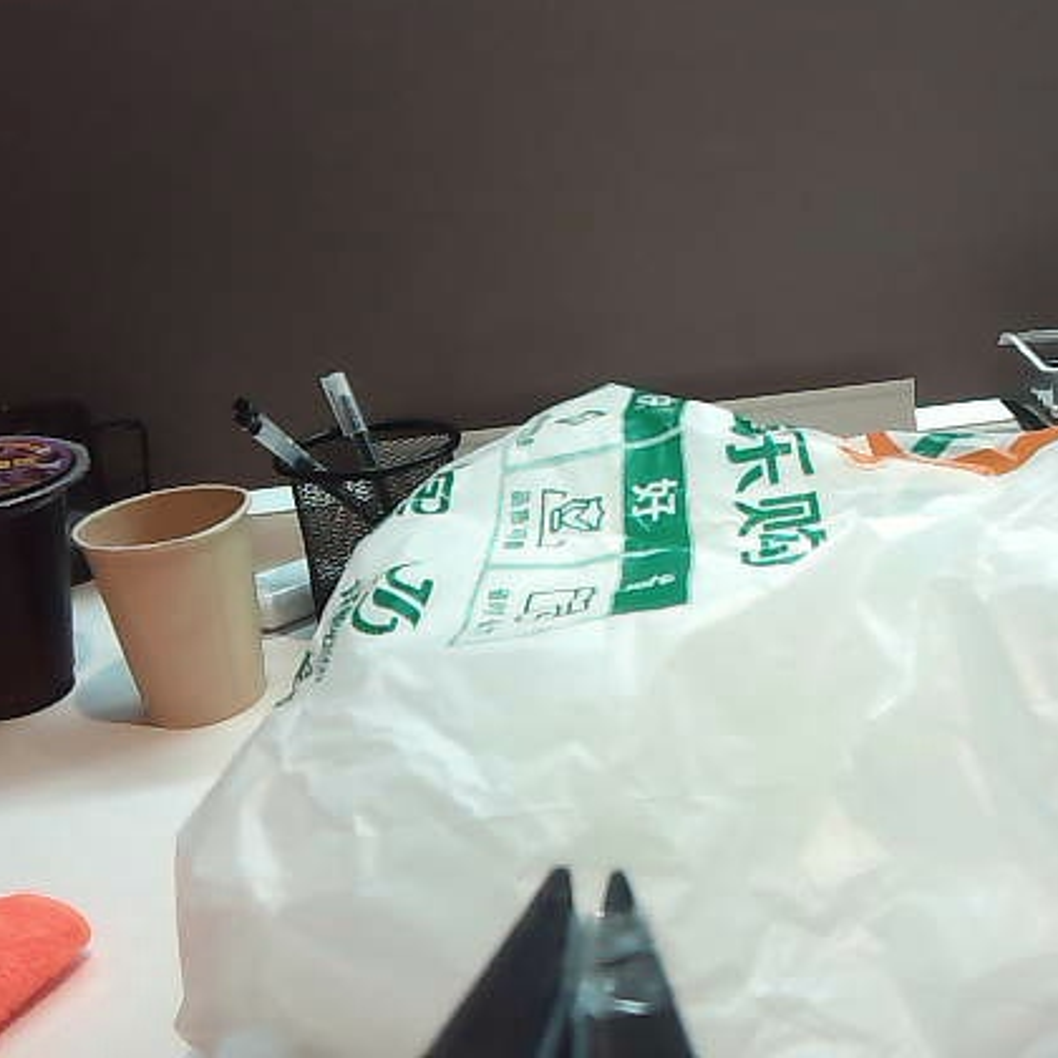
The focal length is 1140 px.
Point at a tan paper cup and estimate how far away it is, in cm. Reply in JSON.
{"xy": [167, 552], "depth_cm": 48.2}
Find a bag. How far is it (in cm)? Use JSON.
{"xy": [890, 729], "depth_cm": 28.4}
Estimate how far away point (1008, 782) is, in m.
0.265
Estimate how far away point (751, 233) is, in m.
0.758
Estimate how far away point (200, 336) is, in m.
0.723
